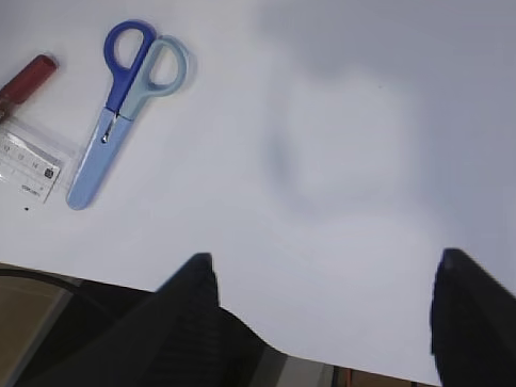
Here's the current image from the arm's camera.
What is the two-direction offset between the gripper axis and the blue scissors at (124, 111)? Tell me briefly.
Move 0.115 m to the left and 0.033 m down.
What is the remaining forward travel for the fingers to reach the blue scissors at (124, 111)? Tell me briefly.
Looks like 0.201 m.
